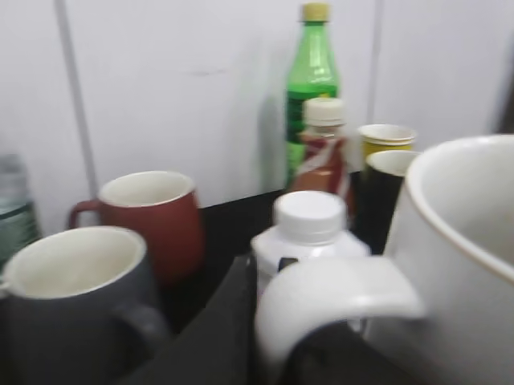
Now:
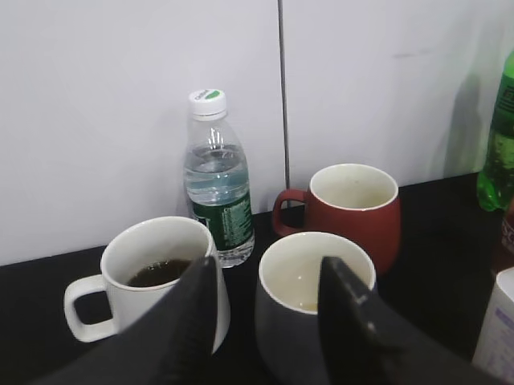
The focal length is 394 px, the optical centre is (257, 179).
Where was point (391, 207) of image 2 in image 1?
[181, 202]
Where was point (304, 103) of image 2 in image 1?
[105, 114]
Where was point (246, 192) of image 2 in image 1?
[26, 205]
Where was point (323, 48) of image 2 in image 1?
[118, 58]
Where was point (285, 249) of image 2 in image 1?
[52, 249]
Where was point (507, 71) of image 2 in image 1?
[289, 87]
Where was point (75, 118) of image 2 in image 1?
out of view
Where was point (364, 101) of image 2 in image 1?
[170, 115]
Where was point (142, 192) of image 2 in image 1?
out of view
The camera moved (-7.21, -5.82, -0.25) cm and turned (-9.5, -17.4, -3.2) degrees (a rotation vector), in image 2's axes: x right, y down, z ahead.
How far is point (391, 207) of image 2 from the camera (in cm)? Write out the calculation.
In image 1: (181, 202)
Lens distortion: small
Without the rotation = (181, 202) rotated by (9.5, 17.4, 3.2) degrees = (303, 135)
Parallax in x = 303 - 391 = -88 px
Pixels from centre = 303 - 257 = 46 px
Depth = (focal length × move right - pixels from centre × move ahead) / parallax = (394 × (-7.21) - 46 × (-0.25)) / (-88) = (-2840.74 - (-11.5)) / (-88) = -2829.24 / (-88) = 32.2 cm
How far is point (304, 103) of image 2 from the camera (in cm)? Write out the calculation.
In image 1: (105, 114)
Lens distortion: small
Without the rotation = (105, 114) rotated by (9.5, 17.4, 3.2) degrees = (234, 46)
Parallax in x = 234 - 304 = -70 px
Pixels from centre = 234 - 257 = -23 px
Depth = (focal length × move right - pixels from centre × move ahead) / parallax = (394 × (-7.21) - (-23) × (-0.25)) / (-70) = (-2840.74 - 5.75) / (-70) = -2846.49 / (-70) = 40.7 cm
